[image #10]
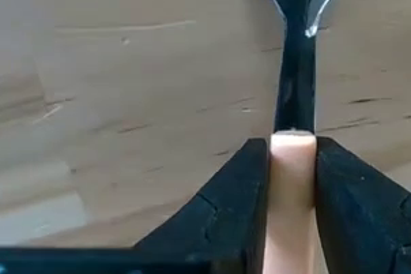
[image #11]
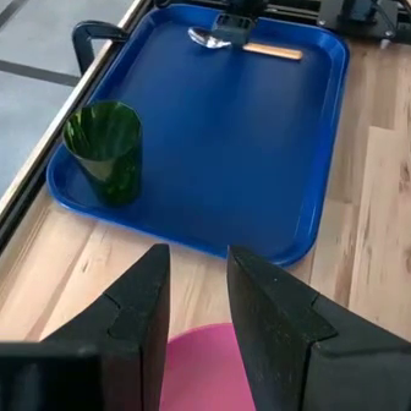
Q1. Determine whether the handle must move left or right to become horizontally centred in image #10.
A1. Left.

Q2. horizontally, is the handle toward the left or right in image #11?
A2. Left.

